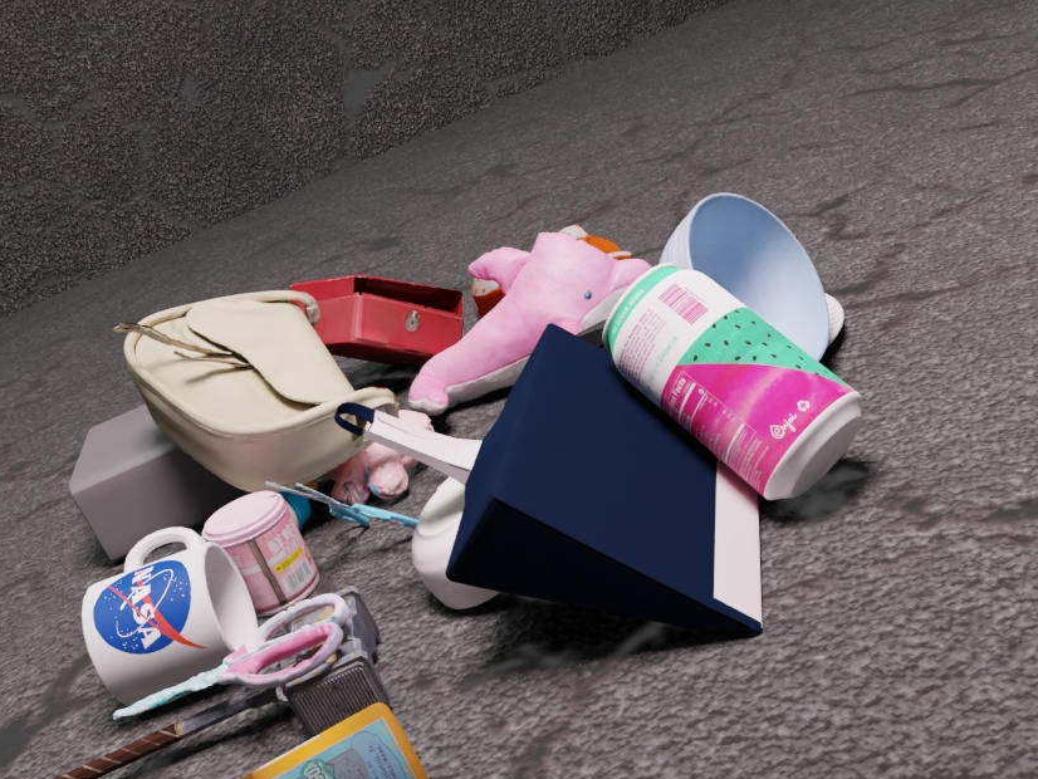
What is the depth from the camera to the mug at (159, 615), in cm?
82.1
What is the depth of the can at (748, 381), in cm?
76.4
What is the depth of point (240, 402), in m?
0.920
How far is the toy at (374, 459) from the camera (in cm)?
101.2
